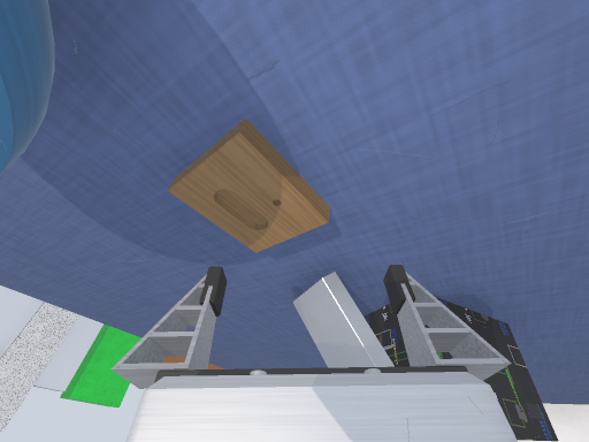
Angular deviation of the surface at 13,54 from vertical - 4°
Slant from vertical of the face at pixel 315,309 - 40°
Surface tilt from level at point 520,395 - 90°
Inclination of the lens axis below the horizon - 41°
